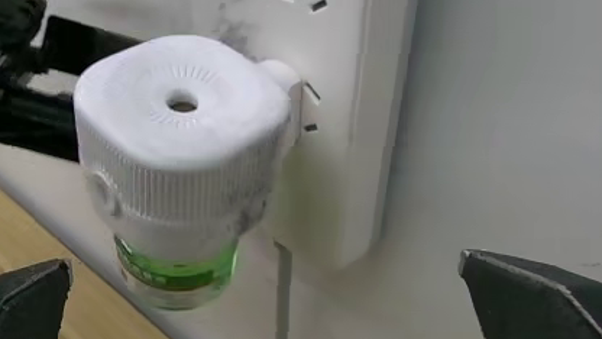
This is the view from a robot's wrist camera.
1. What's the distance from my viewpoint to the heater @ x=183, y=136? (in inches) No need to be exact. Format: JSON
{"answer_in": 6}
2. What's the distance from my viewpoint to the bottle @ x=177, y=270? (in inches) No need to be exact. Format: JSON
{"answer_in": 7}
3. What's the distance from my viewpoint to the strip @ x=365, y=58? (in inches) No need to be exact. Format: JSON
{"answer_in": 7}
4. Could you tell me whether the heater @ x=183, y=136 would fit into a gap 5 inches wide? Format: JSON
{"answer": true}
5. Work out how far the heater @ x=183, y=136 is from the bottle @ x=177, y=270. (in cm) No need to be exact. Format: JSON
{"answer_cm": 5}
